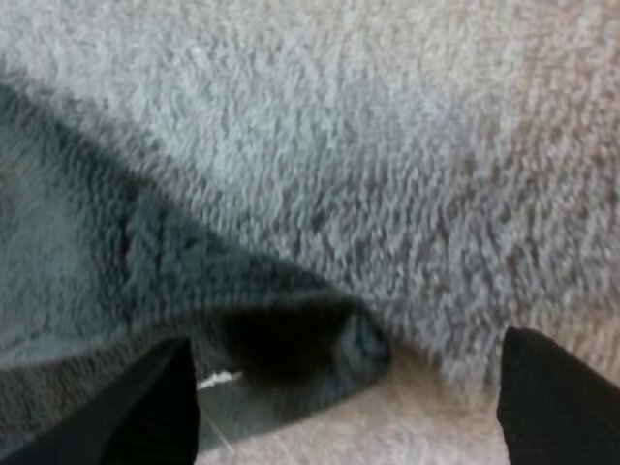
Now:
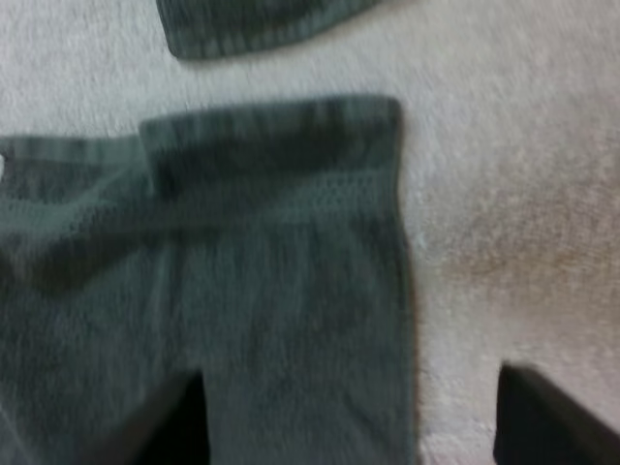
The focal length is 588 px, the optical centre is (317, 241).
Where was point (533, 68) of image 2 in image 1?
out of view
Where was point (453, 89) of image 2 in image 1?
out of view
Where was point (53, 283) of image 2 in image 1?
out of view
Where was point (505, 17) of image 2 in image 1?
out of view
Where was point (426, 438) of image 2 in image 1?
out of view
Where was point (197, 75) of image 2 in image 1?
out of view
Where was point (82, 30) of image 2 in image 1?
out of view
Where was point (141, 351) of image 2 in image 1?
out of view
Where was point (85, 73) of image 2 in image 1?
out of view
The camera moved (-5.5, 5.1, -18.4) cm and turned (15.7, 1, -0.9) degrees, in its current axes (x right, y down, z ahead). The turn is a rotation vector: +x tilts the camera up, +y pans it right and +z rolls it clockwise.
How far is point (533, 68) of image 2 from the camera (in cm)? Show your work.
In image 1: out of view, so can't triangulate
Estimated depth ≈ 31.2 cm
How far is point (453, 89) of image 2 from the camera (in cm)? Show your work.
In image 1: out of view, so can't triangulate
Estimated depth ≈ 32.4 cm
